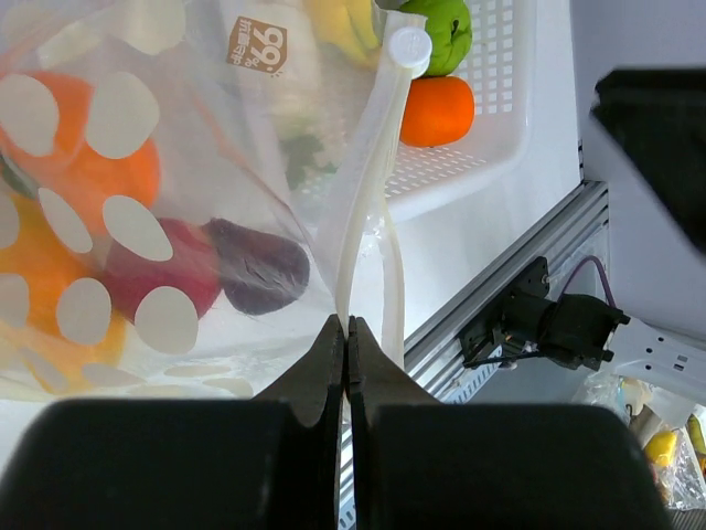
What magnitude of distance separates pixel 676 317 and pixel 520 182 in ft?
1.534

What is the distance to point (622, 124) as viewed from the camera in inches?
7.58

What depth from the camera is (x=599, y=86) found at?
19.3cm

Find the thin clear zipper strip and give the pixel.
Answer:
(373, 166)

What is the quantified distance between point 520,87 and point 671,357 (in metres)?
0.324

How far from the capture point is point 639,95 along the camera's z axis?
0.185 m

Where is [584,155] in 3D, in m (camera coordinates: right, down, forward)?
(0.383, -0.190, 0.712)

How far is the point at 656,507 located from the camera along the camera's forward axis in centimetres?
2.8

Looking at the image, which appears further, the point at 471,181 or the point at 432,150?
the point at 432,150

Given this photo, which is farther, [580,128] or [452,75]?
[580,128]

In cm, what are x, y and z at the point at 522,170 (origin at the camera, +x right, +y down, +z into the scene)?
(22.4, -13.2, 57.3)

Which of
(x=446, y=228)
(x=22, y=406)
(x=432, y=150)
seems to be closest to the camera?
(x=22, y=406)

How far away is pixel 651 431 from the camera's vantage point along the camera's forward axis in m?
1.026

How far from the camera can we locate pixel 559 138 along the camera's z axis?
616mm

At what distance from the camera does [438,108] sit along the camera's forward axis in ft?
1.181

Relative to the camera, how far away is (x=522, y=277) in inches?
24.30

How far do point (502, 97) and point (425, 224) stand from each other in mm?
151

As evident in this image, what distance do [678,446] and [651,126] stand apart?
1207 millimetres
